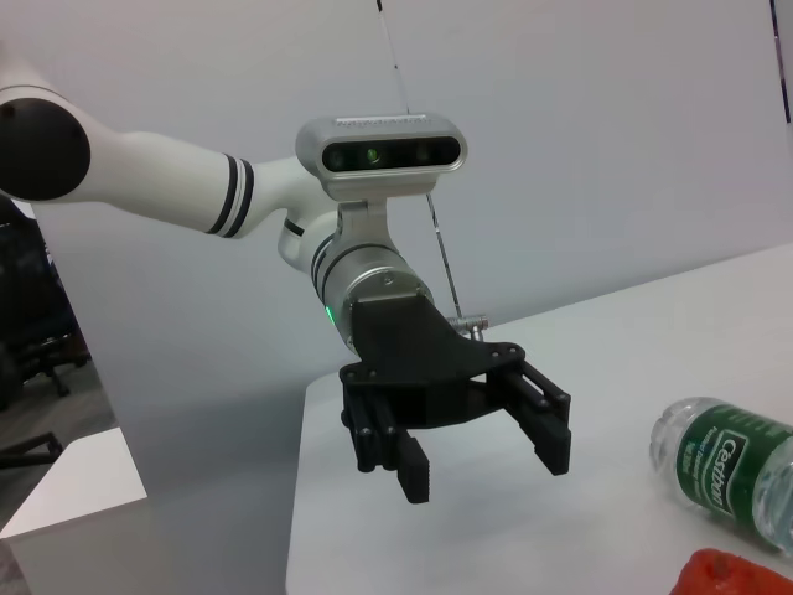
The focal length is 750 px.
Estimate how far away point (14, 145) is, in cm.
41.8
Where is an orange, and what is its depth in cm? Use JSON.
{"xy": [737, 577], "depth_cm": 29.5}
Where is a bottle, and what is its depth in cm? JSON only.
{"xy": [731, 465], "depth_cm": 38.9}
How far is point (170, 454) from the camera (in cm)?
88.3
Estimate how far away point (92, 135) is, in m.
0.45
